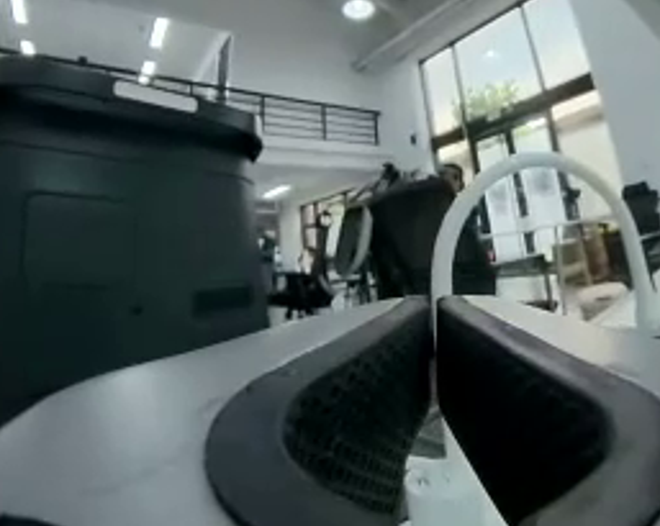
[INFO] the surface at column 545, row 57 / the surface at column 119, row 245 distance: 548 cm
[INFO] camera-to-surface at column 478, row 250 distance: 125 cm
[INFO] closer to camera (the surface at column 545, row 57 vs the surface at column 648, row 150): the surface at column 648, row 150
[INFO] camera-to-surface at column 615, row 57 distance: 330 cm
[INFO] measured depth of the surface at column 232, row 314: 69 cm
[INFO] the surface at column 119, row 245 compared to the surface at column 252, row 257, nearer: the surface at column 119, row 245
